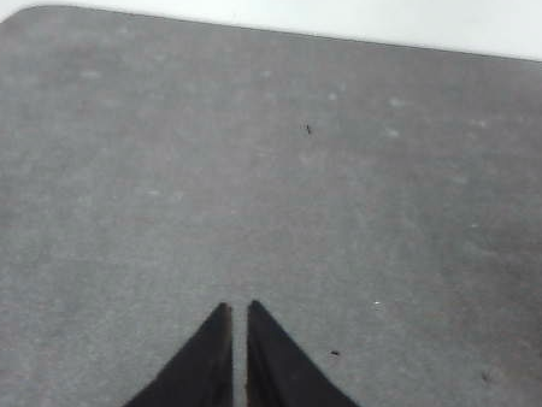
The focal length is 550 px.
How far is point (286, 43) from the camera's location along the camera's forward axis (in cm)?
66.1

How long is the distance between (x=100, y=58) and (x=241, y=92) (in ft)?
0.513

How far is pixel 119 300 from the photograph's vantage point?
0.284 metres

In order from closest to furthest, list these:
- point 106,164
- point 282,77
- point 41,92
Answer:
point 106,164, point 41,92, point 282,77

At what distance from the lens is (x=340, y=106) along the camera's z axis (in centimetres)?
52.6

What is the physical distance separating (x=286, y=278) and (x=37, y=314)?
0.133m

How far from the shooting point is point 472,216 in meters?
0.396

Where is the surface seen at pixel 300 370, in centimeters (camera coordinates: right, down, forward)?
(0.5, 2.8, 9.2)

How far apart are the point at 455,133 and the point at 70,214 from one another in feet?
1.142

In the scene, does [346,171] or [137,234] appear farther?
[346,171]

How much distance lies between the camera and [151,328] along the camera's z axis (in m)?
0.272

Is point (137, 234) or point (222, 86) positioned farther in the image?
point (222, 86)

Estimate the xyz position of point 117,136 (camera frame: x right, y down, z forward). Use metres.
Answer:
(-0.121, -0.053, 0.424)

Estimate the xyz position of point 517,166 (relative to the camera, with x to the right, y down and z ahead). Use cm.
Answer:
(20.4, -3.1, 46.9)

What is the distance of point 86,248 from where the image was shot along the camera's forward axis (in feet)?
1.027

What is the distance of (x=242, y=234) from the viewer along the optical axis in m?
0.343

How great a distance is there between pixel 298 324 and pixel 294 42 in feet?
1.515

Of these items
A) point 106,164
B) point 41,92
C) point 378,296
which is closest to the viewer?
point 378,296

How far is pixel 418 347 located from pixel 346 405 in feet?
0.719

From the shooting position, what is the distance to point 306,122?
1.603 ft

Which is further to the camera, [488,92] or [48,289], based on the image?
[488,92]

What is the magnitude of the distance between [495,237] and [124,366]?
0.844ft

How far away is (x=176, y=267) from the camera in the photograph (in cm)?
31.0
